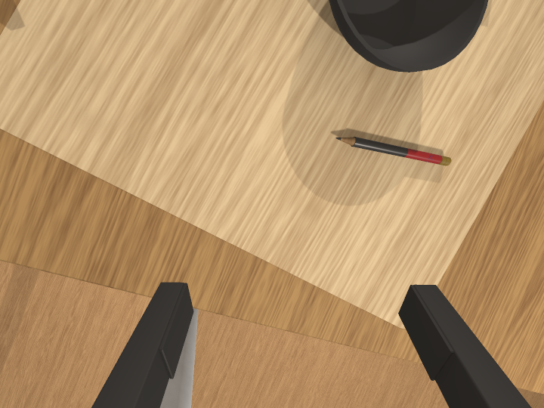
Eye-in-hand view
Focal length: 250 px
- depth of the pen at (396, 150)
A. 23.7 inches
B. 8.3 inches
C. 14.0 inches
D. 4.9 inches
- B
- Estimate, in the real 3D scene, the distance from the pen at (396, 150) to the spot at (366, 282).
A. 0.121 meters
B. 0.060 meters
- A
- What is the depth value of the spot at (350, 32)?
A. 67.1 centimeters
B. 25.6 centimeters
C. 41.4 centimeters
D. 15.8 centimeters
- D
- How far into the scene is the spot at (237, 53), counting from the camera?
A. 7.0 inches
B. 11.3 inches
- A
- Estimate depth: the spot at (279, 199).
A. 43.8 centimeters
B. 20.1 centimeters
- B
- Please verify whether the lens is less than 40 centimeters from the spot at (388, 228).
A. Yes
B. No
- A
